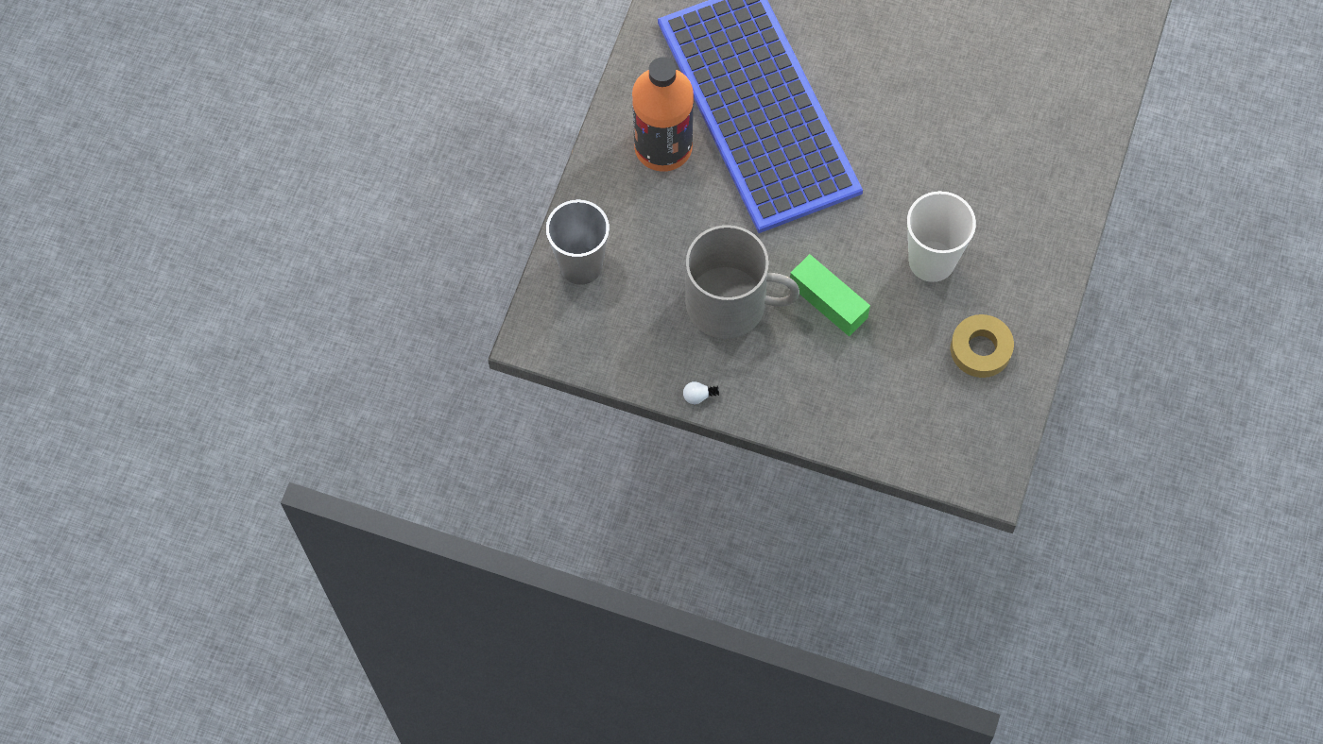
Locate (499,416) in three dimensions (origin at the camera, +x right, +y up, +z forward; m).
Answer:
(-0.226, -0.063, 3.150)

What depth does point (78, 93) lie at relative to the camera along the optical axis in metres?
3.35

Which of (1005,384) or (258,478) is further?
(258,478)

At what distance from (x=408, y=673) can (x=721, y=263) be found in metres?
0.58

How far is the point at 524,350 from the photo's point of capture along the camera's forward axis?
8.288 feet

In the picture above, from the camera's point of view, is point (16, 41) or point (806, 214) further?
point (16, 41)

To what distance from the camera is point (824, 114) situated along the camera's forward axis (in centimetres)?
262.3

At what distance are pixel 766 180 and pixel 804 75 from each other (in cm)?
14.9

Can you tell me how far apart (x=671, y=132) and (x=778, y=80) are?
0.595 ft

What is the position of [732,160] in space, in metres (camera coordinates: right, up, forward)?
(0.082, 0.244, 2.600)

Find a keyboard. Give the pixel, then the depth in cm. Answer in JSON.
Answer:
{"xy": [760, 109], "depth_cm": 262.1}

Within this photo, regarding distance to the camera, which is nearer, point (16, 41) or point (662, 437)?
point (662, 437)

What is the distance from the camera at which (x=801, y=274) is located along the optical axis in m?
2.52

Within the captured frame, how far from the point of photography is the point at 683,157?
2598 mm

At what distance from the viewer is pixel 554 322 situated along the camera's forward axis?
8.330ft

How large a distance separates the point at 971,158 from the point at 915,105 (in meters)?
0.09

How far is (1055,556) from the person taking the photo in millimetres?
3067

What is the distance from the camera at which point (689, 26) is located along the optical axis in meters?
2.67
